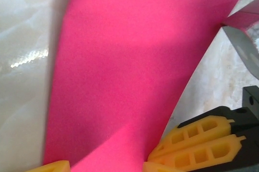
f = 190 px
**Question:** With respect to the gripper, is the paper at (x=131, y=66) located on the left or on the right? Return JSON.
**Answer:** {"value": "right"}

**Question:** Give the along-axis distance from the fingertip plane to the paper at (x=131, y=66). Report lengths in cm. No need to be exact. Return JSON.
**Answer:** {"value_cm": 4}

